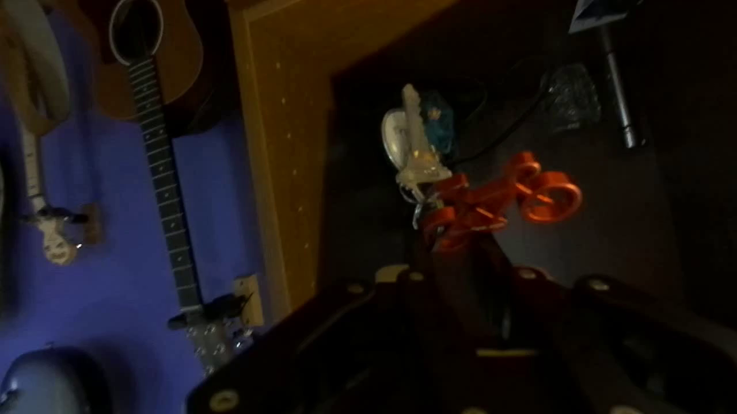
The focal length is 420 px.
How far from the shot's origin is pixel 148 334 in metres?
0.915

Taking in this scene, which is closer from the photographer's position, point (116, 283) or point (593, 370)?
point (593, 370)

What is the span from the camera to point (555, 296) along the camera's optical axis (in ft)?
0.385

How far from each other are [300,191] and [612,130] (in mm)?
439

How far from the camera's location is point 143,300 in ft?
3.021

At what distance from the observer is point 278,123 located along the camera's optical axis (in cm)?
34.5

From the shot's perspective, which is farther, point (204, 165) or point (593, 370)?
point (204, 165)

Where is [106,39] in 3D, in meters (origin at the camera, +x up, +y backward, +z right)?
(0.283, -0.703, -0.440)

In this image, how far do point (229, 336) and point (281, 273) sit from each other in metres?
0.493

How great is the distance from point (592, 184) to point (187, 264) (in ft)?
2.039

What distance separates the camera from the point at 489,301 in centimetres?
14.4

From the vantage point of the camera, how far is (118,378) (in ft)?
3.080

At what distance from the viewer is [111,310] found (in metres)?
0.948

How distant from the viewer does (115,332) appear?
944 millimetres

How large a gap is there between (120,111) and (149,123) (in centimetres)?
7.6

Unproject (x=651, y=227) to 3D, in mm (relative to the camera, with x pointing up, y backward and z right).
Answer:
(-24, -540, 358)

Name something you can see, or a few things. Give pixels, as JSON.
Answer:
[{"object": "orange tag", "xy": [490, 198]}, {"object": "slim metal rod", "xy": [620, 95]}, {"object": "keys", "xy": [424, 167]}]
